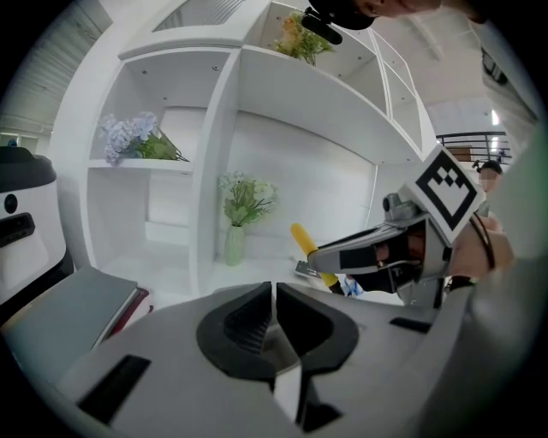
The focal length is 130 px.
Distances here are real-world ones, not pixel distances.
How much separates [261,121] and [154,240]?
564 millimetres

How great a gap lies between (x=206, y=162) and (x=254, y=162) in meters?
0.27

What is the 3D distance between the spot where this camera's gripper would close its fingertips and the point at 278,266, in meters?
0.33

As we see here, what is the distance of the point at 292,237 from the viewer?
1.653ft

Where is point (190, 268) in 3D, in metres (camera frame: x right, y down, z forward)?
(-0.142, 0.085, 0.191)

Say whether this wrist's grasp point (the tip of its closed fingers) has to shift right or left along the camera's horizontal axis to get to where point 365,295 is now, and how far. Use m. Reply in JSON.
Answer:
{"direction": "right", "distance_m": 0.268}

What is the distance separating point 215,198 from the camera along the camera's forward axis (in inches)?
11.76

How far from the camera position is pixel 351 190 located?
1.774 feet

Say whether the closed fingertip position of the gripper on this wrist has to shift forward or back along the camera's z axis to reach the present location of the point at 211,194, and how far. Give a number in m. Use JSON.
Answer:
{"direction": "forward", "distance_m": 0.136}

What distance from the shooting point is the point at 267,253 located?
47.3 centimetres

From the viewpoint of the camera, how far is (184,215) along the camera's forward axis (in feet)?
1.28

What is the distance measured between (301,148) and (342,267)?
45.9 centimetres

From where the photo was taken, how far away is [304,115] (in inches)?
13.44

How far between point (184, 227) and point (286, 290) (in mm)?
425

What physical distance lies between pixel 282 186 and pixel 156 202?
0.45 meters

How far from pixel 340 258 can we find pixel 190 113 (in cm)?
56.3

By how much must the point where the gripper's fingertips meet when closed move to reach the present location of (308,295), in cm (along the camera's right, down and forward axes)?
(1.6, 0.0, -2.9)

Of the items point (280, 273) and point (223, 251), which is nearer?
point (280, 273)

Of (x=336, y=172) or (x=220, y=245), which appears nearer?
(x=220, y=245)

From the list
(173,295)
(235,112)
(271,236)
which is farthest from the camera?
(271,236)

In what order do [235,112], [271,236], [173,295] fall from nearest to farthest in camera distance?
[173,295] < [235,112] < [271,236]

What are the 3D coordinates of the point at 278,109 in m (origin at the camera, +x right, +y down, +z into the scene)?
(0.016, -0.341, 0.333)

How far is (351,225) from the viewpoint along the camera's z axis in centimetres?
58.0

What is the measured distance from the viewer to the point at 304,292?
3.46 inches

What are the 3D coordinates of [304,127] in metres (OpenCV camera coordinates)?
(0.115, -0.339, 0.415)

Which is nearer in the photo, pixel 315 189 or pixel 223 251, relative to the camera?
pixel 223 251

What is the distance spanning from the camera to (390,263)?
9.3 cm
